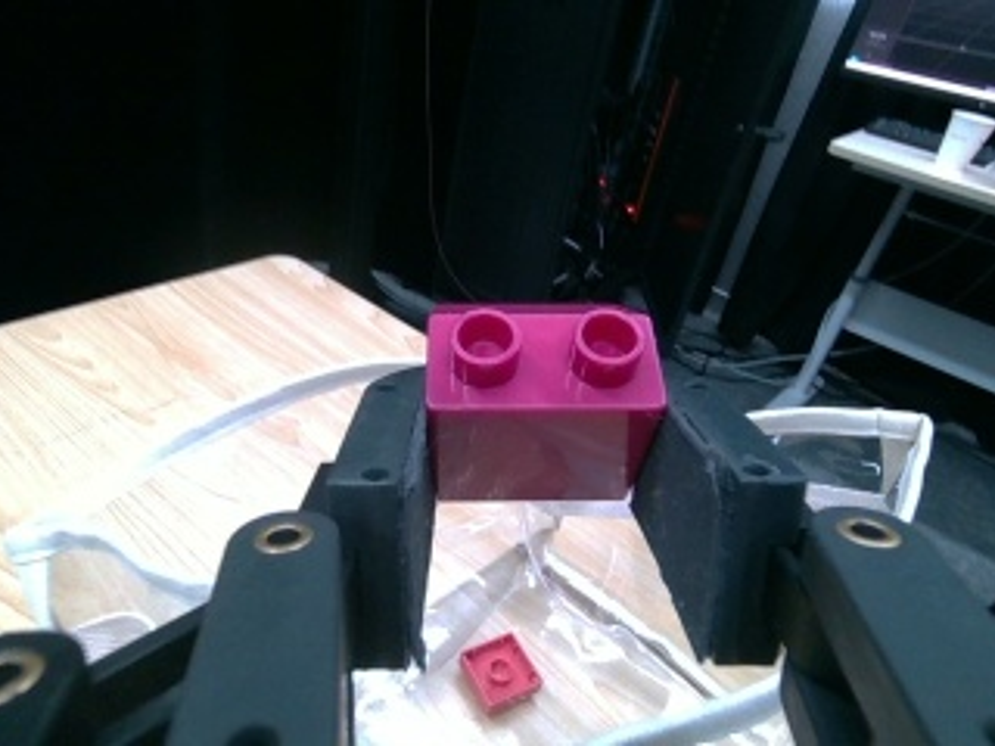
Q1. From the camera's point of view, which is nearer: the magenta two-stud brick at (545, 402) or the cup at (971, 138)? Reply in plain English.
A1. Of the magenta two-stud brick at (545, 402) and the cup at (971, 138), the lower depth value goes to the magenta two-stud brick.

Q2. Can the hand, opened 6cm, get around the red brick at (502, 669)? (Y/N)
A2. Y

